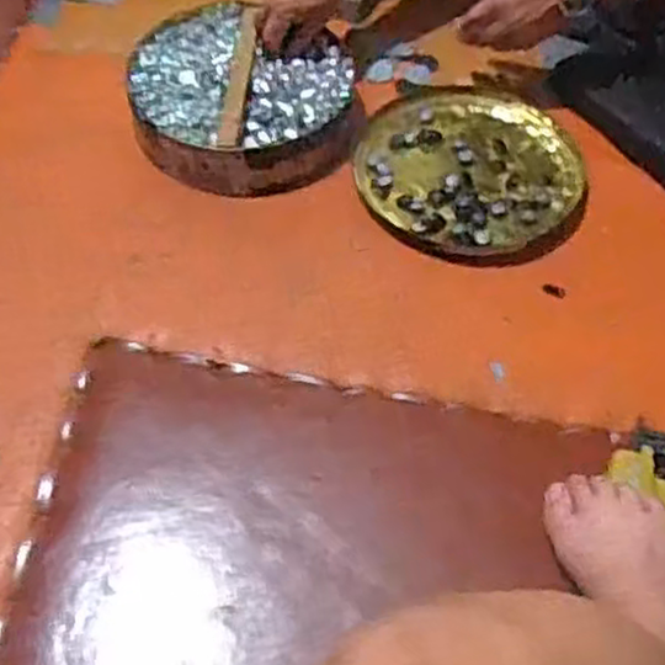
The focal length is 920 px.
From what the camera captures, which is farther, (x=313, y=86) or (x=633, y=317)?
(x=313, y=86)

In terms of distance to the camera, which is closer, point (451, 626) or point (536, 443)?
point (451, 626)

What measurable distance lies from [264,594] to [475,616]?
1.248 feet

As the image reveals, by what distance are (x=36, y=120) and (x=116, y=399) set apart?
0.375 metres

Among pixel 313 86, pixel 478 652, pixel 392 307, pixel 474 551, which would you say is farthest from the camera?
pixel 313 86

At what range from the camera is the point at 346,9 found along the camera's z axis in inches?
47.55

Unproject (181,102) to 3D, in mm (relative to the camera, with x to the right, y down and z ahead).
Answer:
(-166, -252, 1040)

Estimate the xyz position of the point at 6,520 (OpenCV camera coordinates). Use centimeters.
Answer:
(-28.2, 16.3, 79.8)

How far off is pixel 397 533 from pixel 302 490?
0.092 metres

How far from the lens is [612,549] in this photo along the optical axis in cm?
73.3

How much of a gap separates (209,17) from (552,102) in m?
0.416

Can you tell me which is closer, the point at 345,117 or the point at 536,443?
the point at 536,443

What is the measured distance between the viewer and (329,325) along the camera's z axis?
92.3 centimetres

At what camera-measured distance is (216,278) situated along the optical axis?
3.141 ft

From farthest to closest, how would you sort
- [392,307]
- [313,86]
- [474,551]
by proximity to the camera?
[313,86], [392,307], [474,551]

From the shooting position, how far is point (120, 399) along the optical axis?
0.880 meters

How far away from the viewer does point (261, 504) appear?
0.803 m

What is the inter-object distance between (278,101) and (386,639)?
0.774m

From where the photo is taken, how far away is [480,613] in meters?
0.410

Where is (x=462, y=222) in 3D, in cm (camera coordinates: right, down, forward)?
(14.2, -11.9, 100.7)

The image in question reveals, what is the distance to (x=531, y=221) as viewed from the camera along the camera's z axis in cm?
100.9

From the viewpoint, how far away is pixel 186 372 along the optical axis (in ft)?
2.951

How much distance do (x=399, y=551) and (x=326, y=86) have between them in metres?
0.549
